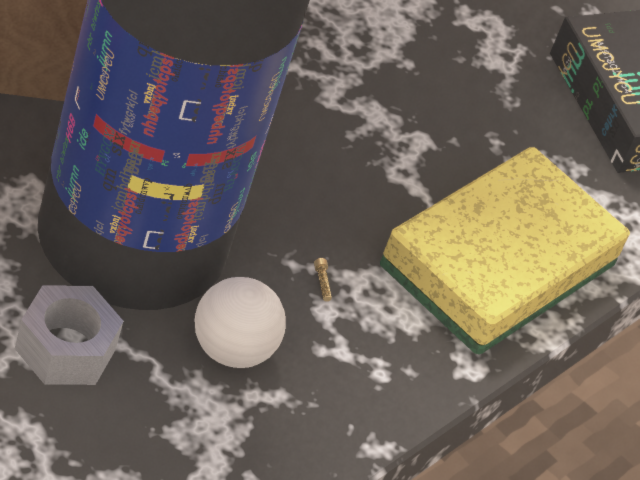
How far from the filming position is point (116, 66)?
100.6cm

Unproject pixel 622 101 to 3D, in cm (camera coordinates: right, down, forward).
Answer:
(15.0, -6.9, 122.7)

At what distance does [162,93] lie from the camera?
100.3 cm

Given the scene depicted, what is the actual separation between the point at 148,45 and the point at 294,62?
249 mm

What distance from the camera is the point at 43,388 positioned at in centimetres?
106.0

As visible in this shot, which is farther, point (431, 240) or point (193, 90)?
point (431, 240)

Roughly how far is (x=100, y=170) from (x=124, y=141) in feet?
0.081

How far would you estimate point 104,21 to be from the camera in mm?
1001

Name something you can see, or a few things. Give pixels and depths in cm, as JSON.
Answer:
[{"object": "sponge", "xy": [504, 249], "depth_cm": 114.5}, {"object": "nut", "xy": [60, 353], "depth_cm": 104.9}]

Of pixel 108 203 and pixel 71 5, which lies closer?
pixel 108 203

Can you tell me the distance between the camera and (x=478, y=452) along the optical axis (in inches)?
78.98

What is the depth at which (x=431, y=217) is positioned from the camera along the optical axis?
45.16 inches

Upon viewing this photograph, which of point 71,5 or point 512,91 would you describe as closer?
point 71,5

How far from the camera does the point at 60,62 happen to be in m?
1.156

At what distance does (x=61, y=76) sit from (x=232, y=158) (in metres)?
0.154

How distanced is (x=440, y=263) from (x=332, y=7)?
0.634ft

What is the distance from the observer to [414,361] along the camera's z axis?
112.0cm

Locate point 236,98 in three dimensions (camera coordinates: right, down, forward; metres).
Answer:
(-0.034, -0.058, 1.010)
